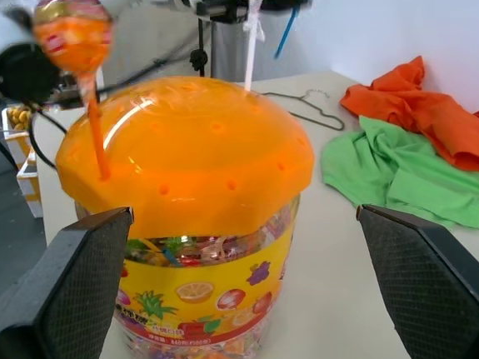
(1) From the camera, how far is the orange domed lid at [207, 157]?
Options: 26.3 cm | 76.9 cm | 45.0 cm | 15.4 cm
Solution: 15.4 cm
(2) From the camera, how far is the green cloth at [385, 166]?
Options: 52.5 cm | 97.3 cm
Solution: 52.5 cm
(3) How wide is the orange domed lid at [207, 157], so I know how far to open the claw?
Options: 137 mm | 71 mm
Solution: 137 mm
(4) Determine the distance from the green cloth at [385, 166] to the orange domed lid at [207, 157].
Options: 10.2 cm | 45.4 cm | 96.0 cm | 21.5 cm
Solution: 45.4 cm
